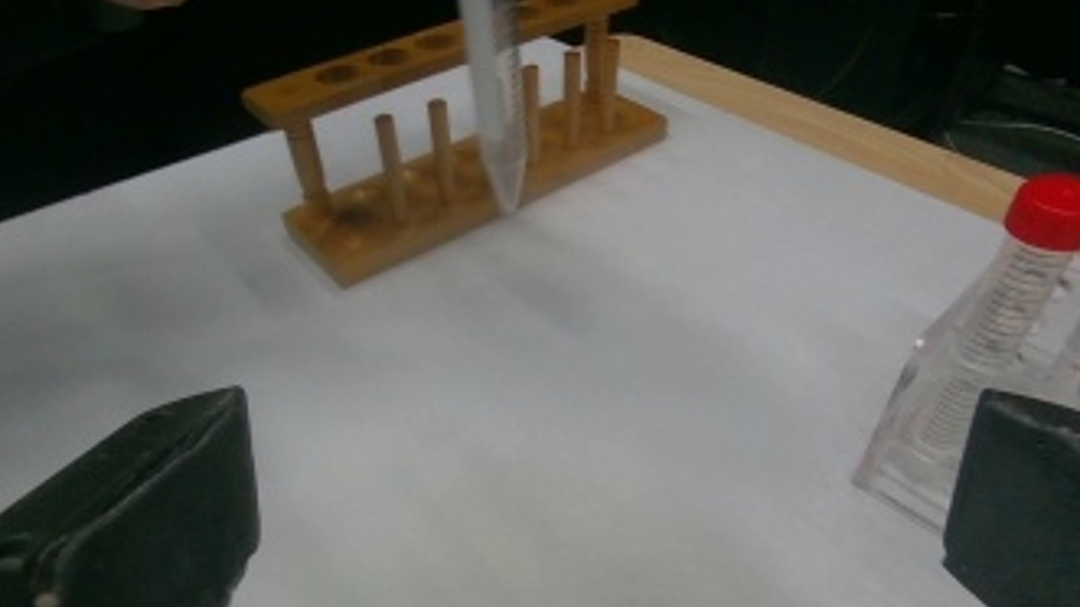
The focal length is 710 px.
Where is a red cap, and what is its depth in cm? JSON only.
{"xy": [1065, 203], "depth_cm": 17.6}
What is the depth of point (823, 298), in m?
0.347
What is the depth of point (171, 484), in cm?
7.1
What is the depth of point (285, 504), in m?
0.274
